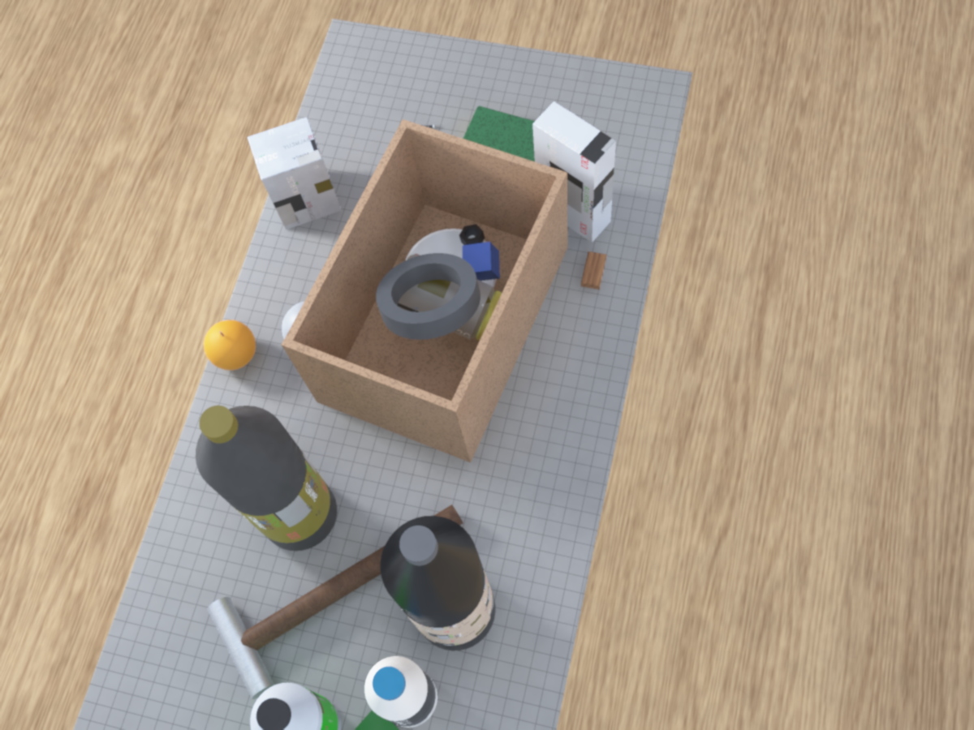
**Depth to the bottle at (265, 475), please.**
The bottle at (265, 475) sits 0.99 m from the camera.

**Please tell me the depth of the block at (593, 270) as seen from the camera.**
From where the picture was taken, the block at (593, 270) is about 1.30 m away.

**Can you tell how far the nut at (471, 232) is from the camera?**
Relative to the camera, the nut at (471, 232) sits at a depth of 1.30 m.

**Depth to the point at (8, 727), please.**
The photo places the point at (8, 727) at a depth of 1.98 m.

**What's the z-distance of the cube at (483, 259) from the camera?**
In this image, the depth of the cube at (483, 259) is roughly 1.22 m.

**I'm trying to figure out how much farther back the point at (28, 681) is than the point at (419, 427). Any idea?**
The additional distance from the camera to the point at (28, 681), beyond the point at (419, 427), is 0.83 m.

